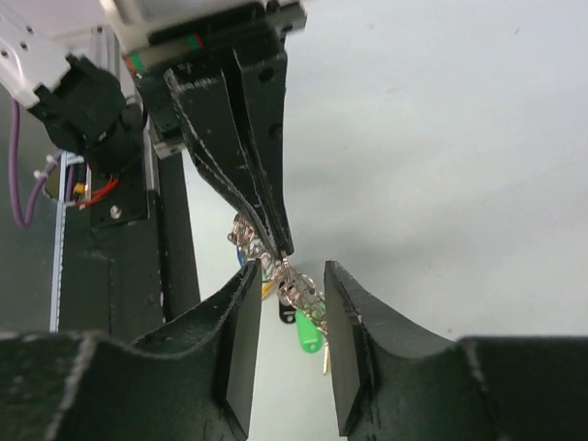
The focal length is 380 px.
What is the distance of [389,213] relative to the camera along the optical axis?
460 millimetres

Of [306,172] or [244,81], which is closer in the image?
[244,81]

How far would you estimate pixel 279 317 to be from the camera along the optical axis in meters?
0.41

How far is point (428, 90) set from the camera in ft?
1.78

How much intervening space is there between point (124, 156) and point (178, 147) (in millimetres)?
291

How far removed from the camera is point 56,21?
63.5cm

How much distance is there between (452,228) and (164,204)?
360 millimetres

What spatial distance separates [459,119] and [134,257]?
0.46 metres

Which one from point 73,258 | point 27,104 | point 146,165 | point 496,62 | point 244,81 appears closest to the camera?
point 244,81

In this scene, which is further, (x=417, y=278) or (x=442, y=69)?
(x=442, y=69)

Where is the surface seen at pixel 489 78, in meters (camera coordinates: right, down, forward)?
(0.283, -0.205, 0.543)

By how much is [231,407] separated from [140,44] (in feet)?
0.48

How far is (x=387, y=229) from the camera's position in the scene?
0.45 m

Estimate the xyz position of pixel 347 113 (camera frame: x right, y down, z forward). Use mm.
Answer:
(75, -150, 534)

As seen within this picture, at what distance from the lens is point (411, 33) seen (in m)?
0.59

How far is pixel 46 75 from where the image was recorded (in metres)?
0.38

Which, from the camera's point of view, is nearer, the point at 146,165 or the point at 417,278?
the point at 417,278

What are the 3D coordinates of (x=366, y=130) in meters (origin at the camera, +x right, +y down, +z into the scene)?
(0.099, -0.123, 0.518)

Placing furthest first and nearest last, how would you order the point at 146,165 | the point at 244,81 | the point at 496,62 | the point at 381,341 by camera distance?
1. the point at 496,62
2. the point at 146,165
3. the point at 244,81
4. the point at 381,341

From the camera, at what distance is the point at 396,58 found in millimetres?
574

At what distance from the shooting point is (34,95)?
371 millimetres

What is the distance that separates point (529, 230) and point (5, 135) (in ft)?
2.40

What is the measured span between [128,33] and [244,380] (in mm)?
139
